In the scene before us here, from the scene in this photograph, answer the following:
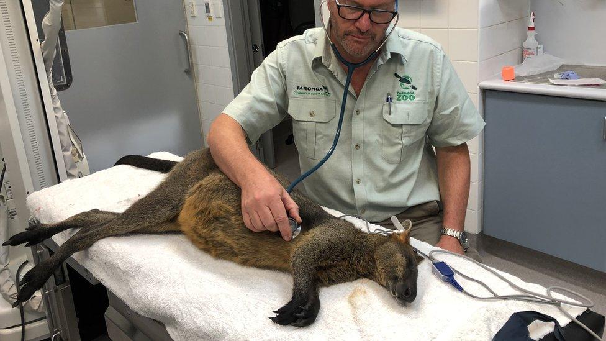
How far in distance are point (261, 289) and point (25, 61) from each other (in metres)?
1.65

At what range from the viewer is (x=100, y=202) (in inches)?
81.9

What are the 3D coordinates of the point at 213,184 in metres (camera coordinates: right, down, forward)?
(-0.32, 0.05, 1.75)

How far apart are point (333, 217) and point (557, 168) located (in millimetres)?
1831

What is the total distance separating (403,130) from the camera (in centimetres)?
184

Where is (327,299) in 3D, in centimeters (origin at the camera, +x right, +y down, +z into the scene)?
(7, 35, 134)

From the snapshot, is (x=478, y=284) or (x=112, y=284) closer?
(x=478, y=284)

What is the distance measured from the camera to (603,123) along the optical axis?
8.44 feet

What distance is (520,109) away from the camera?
2.90 metres

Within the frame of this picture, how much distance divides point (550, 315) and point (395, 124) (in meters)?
0.85

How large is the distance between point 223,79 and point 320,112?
280 centimetres

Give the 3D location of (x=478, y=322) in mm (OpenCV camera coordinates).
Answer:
(422, 366, 1181)

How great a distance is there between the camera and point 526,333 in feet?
3.64

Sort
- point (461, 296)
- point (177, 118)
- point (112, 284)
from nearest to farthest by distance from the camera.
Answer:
point (461, 296), point (112, 284), point (177, 118)

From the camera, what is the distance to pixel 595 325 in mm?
1198

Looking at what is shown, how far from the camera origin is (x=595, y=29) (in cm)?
312

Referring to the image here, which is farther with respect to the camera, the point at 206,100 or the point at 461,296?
the point at 206,100

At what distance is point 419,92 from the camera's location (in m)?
1.83

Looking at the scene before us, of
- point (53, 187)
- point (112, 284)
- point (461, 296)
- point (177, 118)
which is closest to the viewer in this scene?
point (461, 296)

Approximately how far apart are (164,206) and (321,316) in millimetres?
805

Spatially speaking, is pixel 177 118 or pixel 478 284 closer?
pixel 478 284

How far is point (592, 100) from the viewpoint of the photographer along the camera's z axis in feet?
8.48

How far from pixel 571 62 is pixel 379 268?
2.63m
